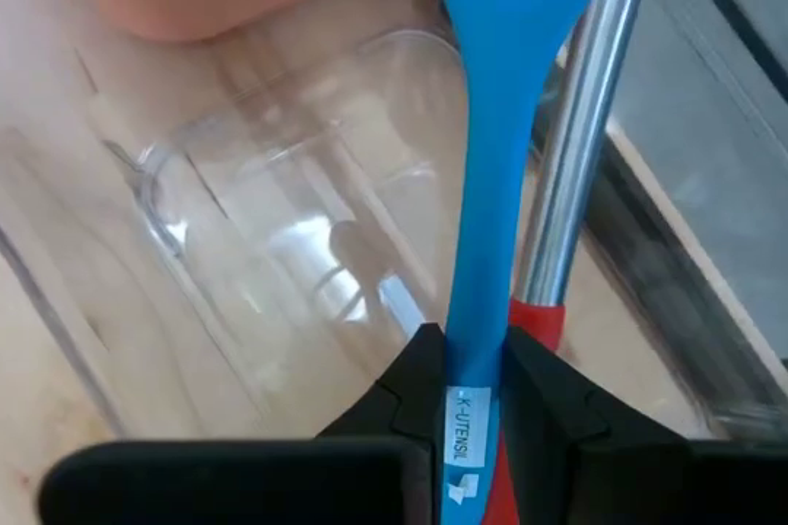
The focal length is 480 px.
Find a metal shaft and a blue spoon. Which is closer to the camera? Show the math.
Metal shaft: at (580, 123), depth ≈ 12.3 cm
Blue spoon: at (511, 31), depth ≈ 8.1 cm
Depths: 8.1 < 12.3
Answer: blue spoon
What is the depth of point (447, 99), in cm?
20.5
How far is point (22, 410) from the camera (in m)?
0.151
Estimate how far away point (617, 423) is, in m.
0.063
